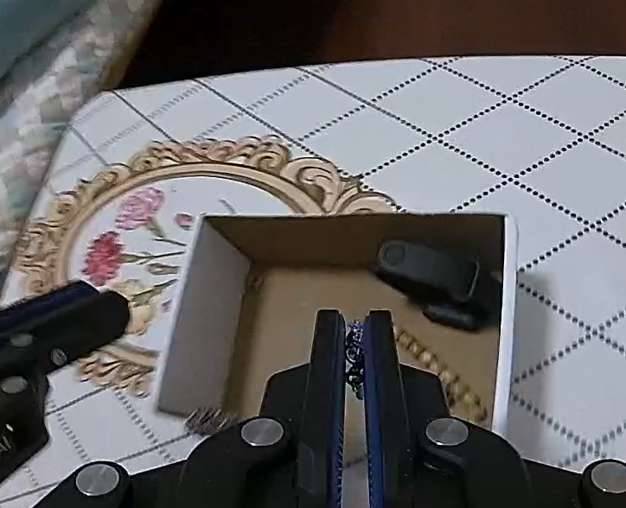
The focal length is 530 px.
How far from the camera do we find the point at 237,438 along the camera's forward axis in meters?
0.08

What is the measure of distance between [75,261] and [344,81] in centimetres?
27.4

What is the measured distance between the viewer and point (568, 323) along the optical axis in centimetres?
28.3

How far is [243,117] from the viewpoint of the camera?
430 millimetres

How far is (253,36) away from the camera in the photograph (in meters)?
1.14

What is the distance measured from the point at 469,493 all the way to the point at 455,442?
1.1 centimetres

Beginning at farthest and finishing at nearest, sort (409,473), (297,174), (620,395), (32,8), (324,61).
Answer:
(324,61)
(32,8)
(297,174)
(620,395)
(409,473)

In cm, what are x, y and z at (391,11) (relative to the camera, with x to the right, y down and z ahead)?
(16.2, -50.9, 103.5)

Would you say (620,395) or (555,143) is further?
(555,143)

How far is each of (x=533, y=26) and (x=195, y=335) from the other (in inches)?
36.05

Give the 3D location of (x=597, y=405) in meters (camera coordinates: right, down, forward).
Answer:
(0.155, 0.089, 0.259)

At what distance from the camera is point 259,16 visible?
3.812 feet

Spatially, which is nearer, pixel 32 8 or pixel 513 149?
pixel 513 149

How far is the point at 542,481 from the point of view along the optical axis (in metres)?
0.07

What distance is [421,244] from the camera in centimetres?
28.6

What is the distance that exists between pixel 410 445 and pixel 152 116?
0.45 meters

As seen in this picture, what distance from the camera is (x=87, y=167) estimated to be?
1.559ft
